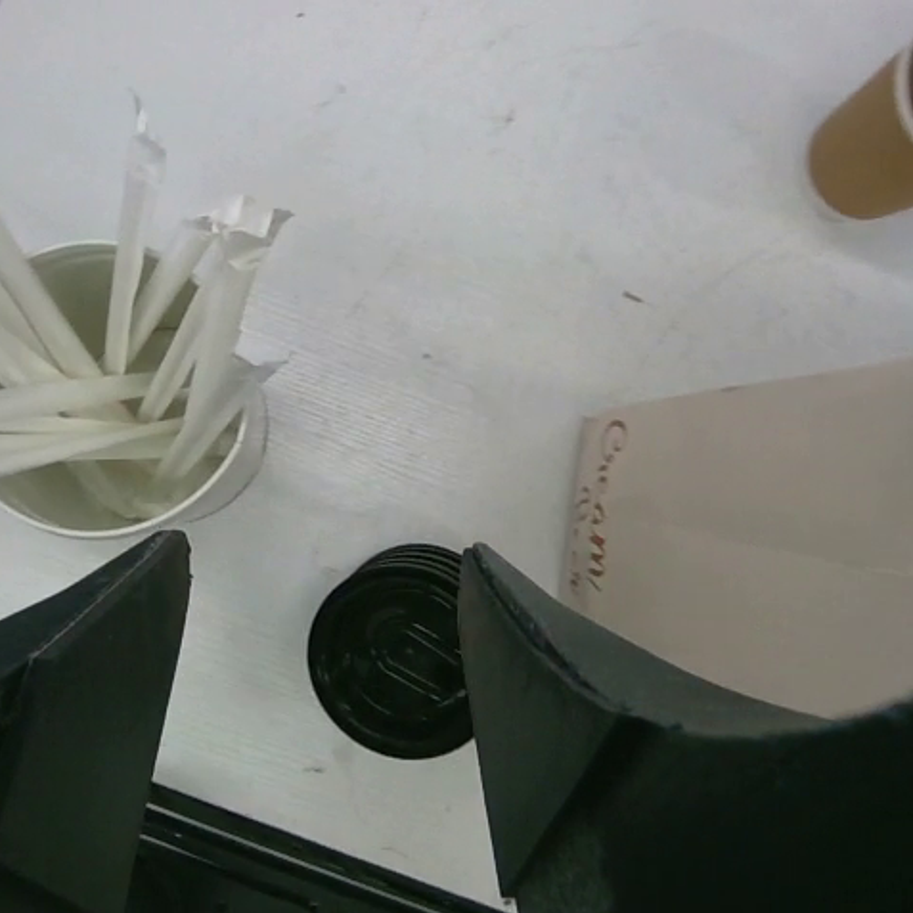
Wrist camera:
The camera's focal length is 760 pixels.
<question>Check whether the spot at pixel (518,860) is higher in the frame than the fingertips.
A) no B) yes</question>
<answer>A</answer>
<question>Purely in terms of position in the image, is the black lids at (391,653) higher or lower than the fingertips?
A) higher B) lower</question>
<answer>B</answer>
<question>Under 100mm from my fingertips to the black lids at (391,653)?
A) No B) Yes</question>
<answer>A</answer>
